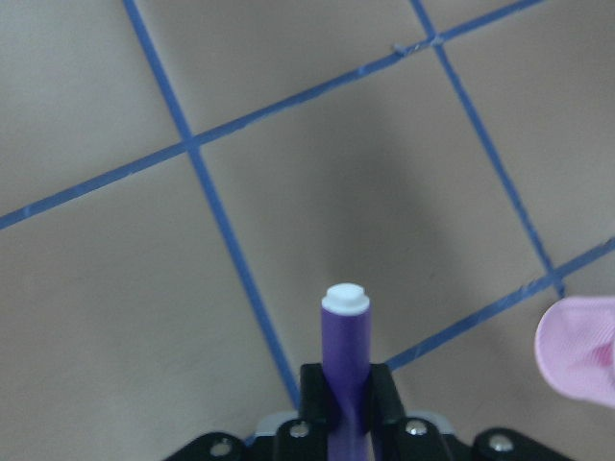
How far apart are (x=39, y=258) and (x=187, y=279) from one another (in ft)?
0.39

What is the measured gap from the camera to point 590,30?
43.9 cm

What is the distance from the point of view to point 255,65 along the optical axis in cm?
40.2

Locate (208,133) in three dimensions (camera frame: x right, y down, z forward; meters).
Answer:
(-0.089, -0.087, 0.389)

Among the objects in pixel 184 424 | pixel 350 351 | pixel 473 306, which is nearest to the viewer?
pixel 350 351

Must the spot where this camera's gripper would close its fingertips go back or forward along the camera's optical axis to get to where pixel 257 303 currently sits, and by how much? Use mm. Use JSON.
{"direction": "forward", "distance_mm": 208}

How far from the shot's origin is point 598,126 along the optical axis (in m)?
0.42

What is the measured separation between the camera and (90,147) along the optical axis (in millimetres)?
378

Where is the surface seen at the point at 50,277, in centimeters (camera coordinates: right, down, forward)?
(-20.8, 3.6, 35.7)

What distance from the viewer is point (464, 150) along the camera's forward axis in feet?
1.33

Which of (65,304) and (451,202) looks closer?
(65,304)

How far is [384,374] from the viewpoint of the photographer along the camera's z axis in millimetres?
142

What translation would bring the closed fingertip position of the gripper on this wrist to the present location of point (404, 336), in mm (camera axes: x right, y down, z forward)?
(66, 30, 213)

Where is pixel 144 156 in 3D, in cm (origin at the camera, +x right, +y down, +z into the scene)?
(-14.1, -6.5, 38.1)

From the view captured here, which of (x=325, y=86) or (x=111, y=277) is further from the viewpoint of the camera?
(x=325, y=86)

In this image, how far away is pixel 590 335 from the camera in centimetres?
36.4

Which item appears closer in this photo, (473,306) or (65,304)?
(65,304)

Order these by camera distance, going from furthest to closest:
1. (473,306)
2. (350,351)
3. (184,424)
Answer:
(473,306) > (184,424) > (350,351)

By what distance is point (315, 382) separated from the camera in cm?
14.0

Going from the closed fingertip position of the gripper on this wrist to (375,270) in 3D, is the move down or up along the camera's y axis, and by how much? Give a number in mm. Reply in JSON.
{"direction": "up", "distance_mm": 25}

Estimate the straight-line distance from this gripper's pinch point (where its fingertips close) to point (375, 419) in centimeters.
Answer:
3.6

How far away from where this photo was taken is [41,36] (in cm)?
39.0

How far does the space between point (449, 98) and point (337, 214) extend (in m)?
0.15

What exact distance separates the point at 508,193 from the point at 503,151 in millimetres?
40

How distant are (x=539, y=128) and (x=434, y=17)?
144 mm

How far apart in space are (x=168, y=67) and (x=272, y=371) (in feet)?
0.91

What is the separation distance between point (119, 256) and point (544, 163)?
0.38 m
